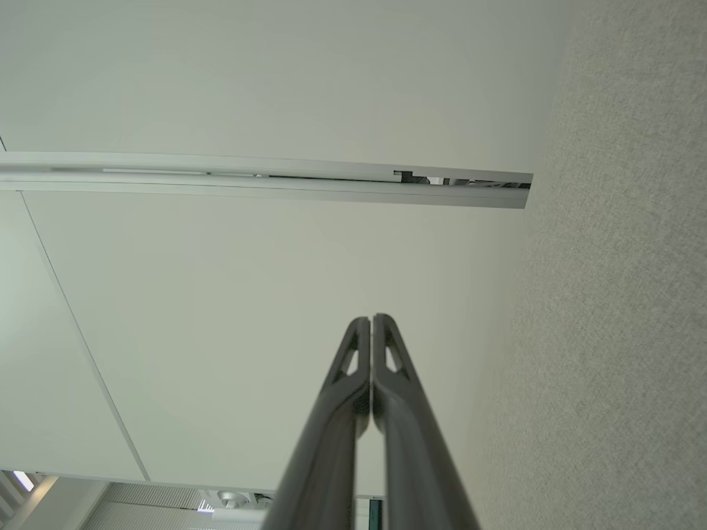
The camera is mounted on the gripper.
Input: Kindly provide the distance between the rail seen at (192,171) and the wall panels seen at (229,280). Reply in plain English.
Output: About 231 mm.
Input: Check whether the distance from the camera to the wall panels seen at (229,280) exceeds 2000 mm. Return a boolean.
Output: False
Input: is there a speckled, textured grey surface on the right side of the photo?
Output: yes, a speckled grey surface runs down the right side.
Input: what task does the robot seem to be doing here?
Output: no clear task is going on, since the gripper is just in front of some plain pale panels with nothing in its grasp.
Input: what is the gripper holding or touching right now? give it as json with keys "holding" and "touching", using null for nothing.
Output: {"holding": null, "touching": null}
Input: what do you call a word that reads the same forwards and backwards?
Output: it's called a palindrome, like "level".
